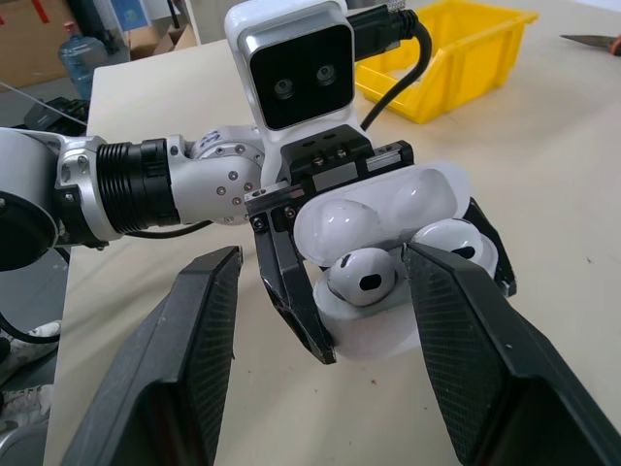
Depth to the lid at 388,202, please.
approx. 11.9 cm
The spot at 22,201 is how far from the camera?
approx. 20.1 cm
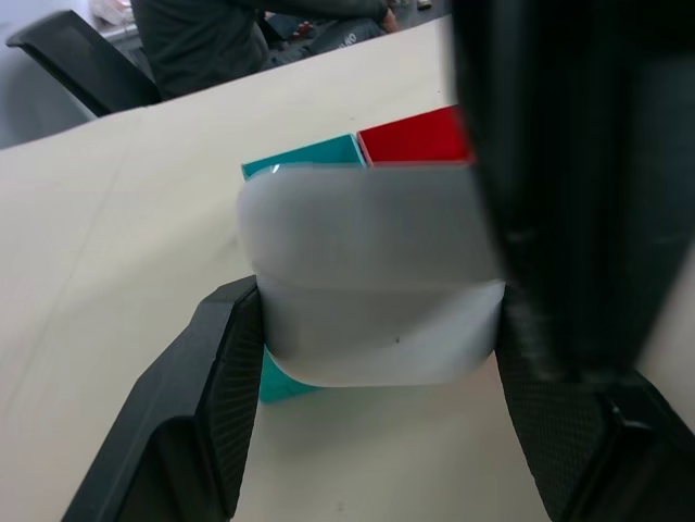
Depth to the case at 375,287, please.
approx. 7.5 cm
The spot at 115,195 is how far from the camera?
approx. 39.7 cm
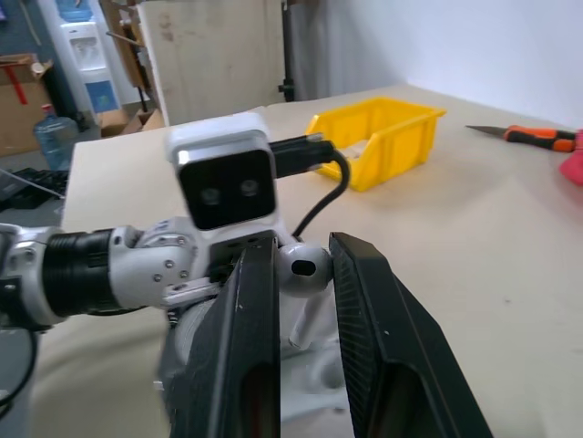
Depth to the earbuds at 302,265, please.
approx. 9.8 cm
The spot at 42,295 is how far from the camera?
approx. 21.7 cm
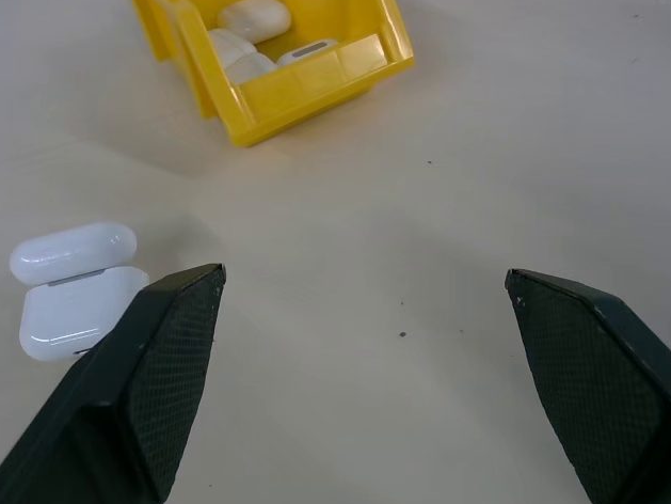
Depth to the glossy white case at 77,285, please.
approx. 16.2 cm
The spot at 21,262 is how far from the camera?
approx. 16.1 cm
